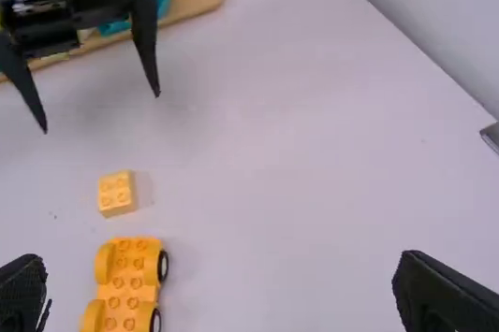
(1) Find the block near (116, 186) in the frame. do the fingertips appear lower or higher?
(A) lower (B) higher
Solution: A
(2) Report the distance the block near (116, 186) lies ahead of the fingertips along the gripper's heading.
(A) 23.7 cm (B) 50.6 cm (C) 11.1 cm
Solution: A
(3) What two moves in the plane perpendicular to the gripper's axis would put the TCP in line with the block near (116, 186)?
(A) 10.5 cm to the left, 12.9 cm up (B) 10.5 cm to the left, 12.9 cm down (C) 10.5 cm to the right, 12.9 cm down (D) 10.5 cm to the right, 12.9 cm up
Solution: B
